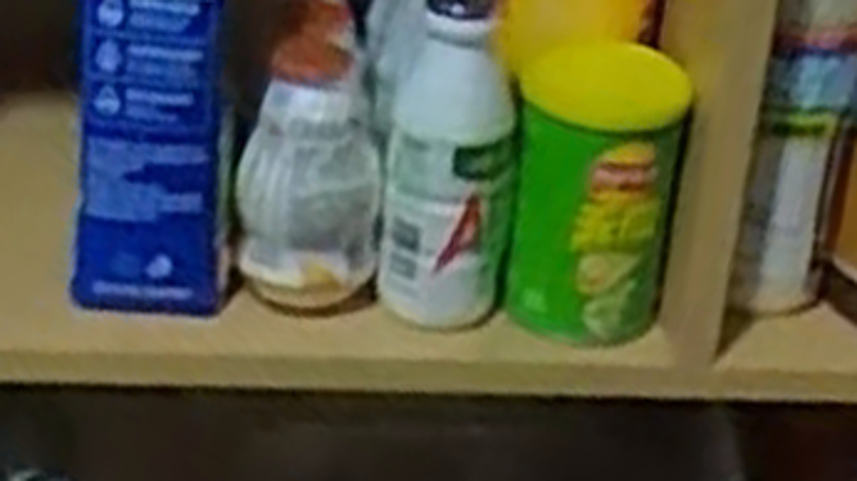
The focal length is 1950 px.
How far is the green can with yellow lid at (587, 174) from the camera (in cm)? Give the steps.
Endpoints: (610, 41), (587, 347)
True size: about 12.9 cm
Apparent size = sqrt((610 - 587)^2 + (347 - 41)^2) = 307 px
Depth = focal length * true size / apparent size = 1950 * 12.9 / 307 = 81.9 cm
